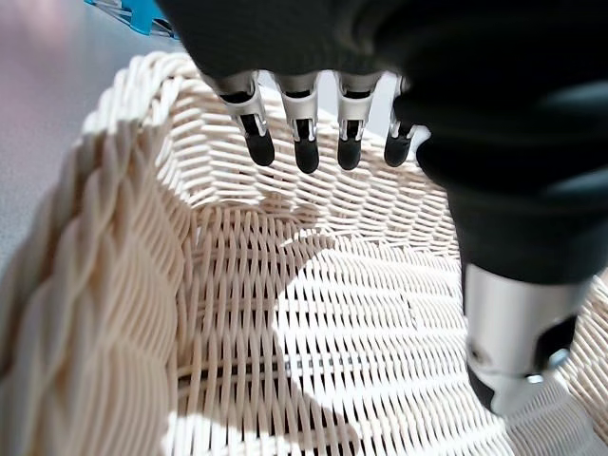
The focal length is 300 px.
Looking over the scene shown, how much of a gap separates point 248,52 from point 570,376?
0.316 m

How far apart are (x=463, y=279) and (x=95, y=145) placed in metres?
0.096

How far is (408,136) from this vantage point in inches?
5.57

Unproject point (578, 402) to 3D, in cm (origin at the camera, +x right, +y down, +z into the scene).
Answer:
(20.4, 12.0, 22.5)

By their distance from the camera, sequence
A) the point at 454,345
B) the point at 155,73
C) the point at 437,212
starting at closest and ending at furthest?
1. the point at 155,73
2. the point at 454,345
3. the point at 437,212

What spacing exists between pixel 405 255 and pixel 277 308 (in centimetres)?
13.2

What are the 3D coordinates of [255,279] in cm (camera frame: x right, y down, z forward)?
(-2.9, 1.8, 15.7)

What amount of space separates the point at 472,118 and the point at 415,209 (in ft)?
0.616

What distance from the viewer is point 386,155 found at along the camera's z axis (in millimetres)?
156

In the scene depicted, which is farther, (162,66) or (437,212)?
(437,212)

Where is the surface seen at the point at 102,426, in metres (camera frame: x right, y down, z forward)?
(-0.044, 0.038, 0.063)

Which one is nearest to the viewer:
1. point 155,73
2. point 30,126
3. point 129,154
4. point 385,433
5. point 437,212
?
point 129,154

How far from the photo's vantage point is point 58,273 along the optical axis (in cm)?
5.7

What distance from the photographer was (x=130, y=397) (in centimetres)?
7.7

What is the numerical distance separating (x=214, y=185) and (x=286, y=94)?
80mm

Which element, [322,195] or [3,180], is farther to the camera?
[322,195]

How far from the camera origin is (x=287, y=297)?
0.160 metres

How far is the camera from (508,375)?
0.228 feet

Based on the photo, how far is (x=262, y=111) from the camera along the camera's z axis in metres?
0.118

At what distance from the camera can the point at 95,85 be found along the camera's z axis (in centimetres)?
21.0

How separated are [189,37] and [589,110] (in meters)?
0.078

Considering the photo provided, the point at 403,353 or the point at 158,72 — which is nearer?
the point at 158,72

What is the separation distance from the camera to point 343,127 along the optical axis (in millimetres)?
133
